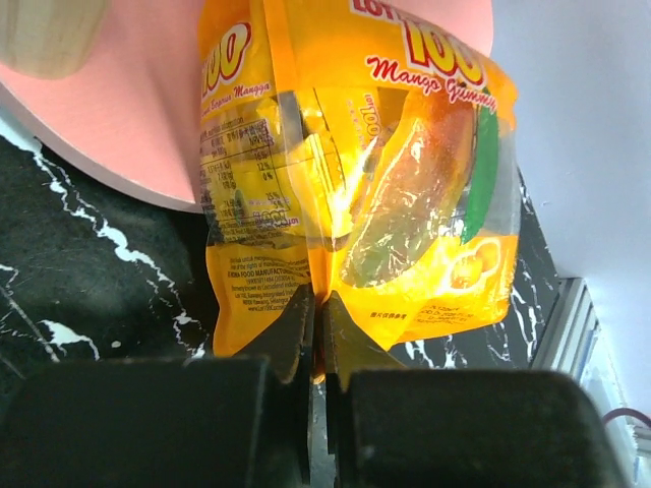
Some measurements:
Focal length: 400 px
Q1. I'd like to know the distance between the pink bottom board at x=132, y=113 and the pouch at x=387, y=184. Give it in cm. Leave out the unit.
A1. 9.5

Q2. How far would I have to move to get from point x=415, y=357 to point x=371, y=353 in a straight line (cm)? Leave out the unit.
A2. 1.0

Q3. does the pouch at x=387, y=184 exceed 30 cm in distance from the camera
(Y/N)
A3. N

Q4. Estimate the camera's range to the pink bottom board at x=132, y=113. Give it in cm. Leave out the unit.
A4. 14.2

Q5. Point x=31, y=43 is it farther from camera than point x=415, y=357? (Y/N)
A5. Y

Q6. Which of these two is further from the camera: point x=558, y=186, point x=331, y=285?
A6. point x=558, y=186

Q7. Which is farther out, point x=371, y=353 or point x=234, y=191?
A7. point x=234, y=191

